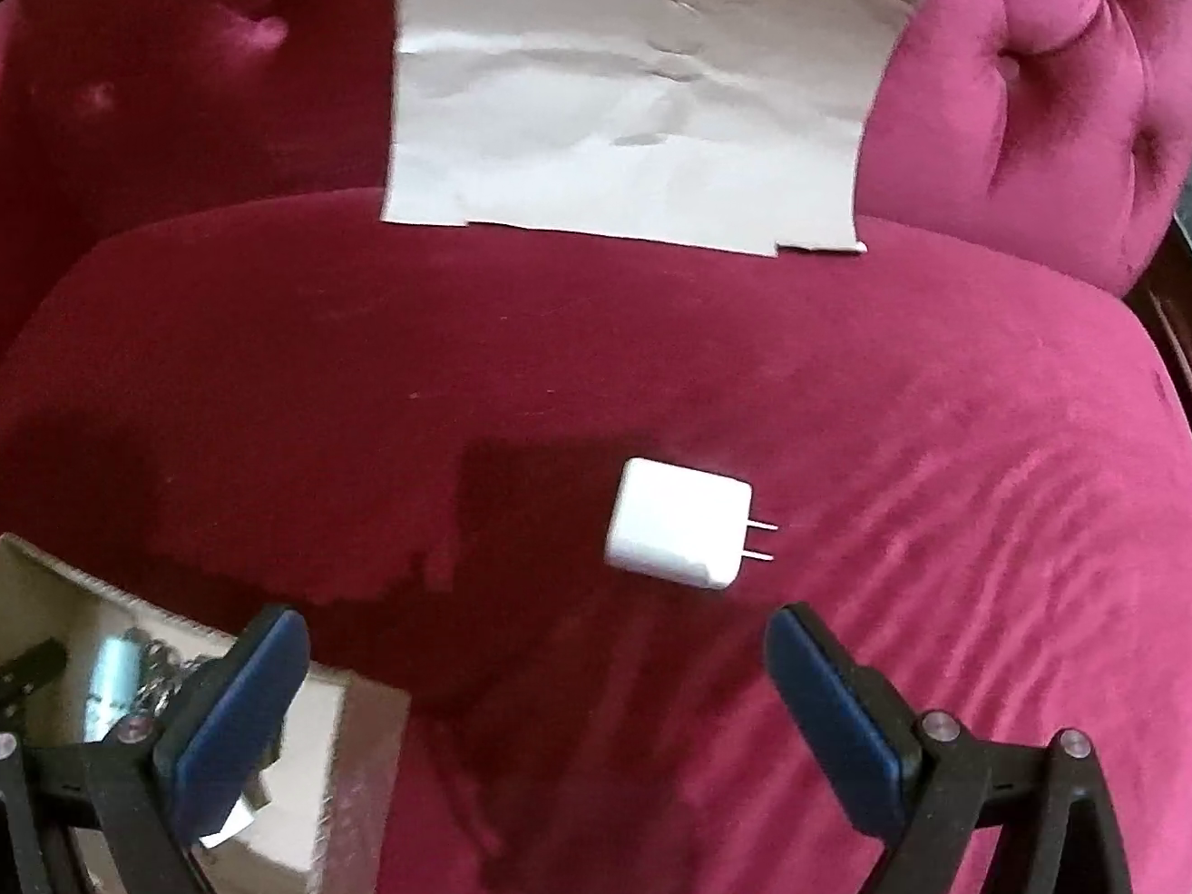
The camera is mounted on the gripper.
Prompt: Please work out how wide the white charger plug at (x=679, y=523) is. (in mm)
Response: Probably around 53 millimeters.

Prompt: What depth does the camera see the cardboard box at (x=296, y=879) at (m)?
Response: I'd say 0.159 meters.

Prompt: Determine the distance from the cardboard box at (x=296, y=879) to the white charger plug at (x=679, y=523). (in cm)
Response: About 21.8 centimeters.

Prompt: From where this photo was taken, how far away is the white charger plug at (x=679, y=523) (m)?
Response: 0.206 meters, roughly.

